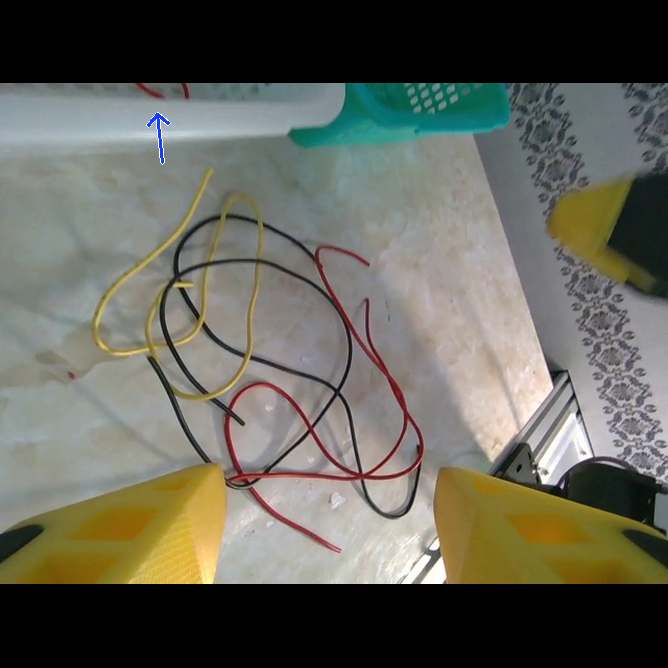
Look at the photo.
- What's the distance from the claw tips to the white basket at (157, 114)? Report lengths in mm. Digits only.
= 165
